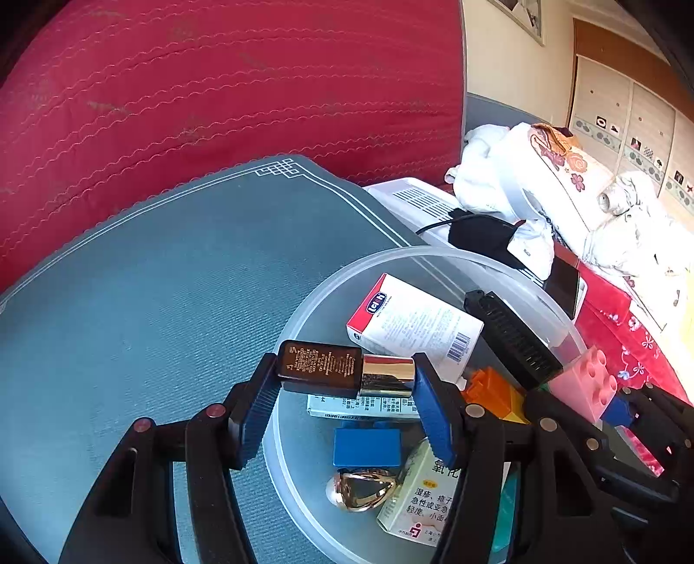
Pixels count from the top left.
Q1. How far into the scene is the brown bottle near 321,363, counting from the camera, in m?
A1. Its depth is about 0.106 meters.

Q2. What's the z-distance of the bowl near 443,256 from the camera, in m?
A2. It's roughly 0.194 meters from the lens.

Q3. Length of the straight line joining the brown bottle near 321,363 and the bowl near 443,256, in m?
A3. Roughly 0.135 meters.

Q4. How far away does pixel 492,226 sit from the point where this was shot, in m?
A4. 0.452 meters.

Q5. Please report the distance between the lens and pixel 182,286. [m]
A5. It's about 0.221 meters away.

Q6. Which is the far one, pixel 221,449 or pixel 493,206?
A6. Pixel 493,206 lies farther out.

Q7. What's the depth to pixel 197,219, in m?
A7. Its depth is about 0.302 meters.

